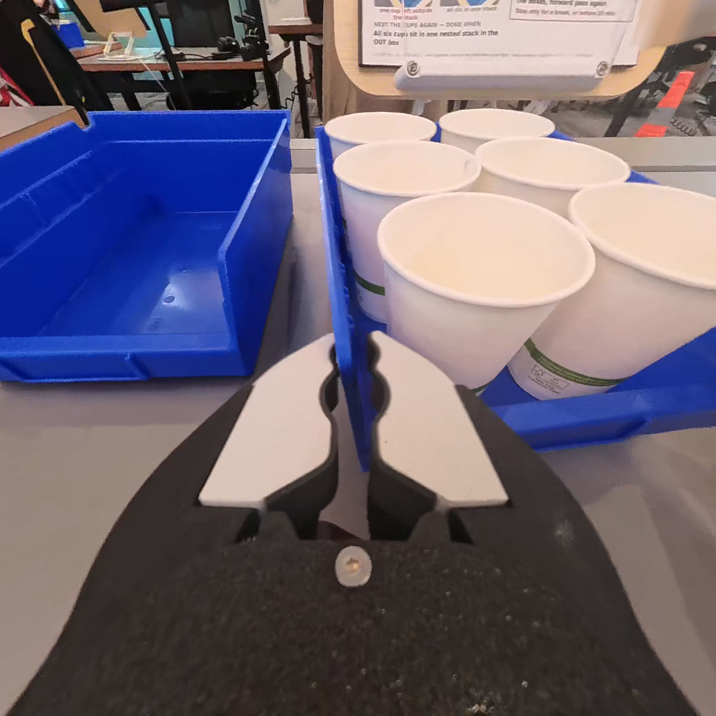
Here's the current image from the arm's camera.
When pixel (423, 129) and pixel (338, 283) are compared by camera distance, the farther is pixel (423, 129).
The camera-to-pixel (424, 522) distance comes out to 0.058 metres.
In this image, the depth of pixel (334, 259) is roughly 0.147 metres.
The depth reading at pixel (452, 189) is 0.160 metres.
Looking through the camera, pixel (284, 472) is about 0.068 metres away.
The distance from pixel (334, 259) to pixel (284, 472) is 0.108 metres.
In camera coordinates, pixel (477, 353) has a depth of 0.134 metres.
